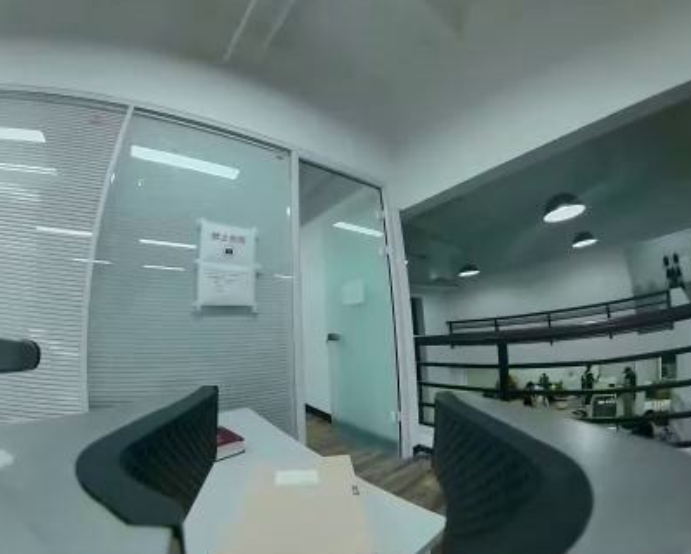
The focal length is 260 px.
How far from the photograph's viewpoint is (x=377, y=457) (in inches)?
73.55

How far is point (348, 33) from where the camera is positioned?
1.74m

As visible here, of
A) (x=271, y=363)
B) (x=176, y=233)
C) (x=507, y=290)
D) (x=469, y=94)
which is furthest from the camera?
(x=507, y=290)

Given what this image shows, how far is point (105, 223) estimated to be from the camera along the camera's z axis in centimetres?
94.4

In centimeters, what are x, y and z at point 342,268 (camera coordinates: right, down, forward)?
(-2.4, -8.4, 254.1)

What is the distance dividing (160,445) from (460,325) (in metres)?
6.66

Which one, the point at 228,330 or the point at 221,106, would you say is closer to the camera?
the point at 228,330

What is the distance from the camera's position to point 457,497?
6.8 cm

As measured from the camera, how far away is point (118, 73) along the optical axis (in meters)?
0.98

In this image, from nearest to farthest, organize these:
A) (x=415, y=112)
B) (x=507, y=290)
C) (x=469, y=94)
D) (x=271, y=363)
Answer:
(x=271, y=363) → (x=469, y=94) → (x=415, y=112) → (x=507, y=290)

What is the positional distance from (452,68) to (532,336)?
7.224 feet

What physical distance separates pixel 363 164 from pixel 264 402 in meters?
1.91

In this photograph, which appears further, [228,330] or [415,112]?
[415,112]

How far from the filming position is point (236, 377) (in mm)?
1248

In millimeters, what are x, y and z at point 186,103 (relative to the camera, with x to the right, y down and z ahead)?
(-953, -1057, 1247)

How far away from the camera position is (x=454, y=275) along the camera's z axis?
5439 mm

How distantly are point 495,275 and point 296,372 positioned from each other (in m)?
5.40

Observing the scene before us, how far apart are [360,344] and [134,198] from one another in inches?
77.93

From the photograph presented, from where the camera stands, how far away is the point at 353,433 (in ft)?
7.39

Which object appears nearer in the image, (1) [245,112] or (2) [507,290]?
(1) [245,112]

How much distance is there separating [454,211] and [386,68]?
2.82m

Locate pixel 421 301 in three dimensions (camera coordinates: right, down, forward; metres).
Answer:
(1.690, 0.547, 5.796)

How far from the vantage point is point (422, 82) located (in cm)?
208.0
